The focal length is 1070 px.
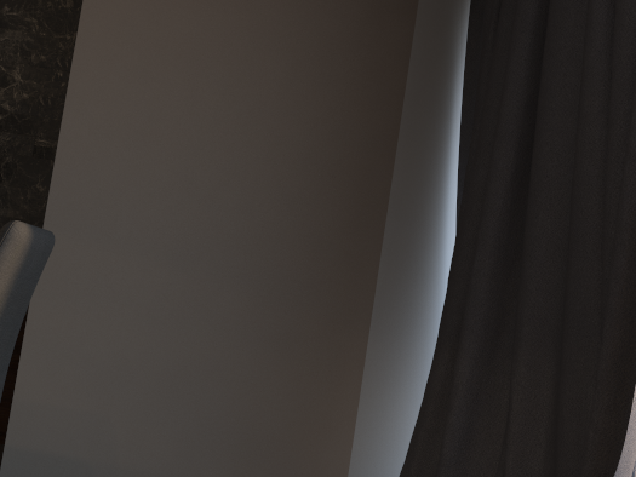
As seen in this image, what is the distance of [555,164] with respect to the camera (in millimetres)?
3235

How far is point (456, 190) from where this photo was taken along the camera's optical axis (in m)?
4.43

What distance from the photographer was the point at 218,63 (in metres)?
4.32

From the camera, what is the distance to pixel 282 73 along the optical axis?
14.3 ft

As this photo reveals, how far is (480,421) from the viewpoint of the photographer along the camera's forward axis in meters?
3.36

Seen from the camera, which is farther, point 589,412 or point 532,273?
point 532,273

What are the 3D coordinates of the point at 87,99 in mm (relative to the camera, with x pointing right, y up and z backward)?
(-904, 547, -4237)

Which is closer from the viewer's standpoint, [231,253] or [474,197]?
[474,197]

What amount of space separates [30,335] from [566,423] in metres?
2.20

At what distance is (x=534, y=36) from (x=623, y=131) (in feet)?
2.72

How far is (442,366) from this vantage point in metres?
3.64

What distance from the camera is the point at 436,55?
445 cm

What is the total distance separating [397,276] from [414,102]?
73 cm

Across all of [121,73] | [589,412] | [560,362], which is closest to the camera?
[589,412]

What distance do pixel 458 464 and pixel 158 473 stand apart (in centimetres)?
140

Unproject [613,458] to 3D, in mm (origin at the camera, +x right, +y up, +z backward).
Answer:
(737, -548, -2635)

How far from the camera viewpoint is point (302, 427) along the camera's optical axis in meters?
4.30

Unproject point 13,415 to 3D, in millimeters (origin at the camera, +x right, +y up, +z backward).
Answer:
(-1163, -680, -4150)

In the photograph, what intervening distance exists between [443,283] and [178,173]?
46.2 inches

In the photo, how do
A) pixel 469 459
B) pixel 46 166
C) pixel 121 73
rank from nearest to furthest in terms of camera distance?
pixel 469 459, pixel 121 73, pixel 46 166

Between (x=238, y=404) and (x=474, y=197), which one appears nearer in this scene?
(x=474, y=197)

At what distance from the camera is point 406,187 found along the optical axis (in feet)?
14.4

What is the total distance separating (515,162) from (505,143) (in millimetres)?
72
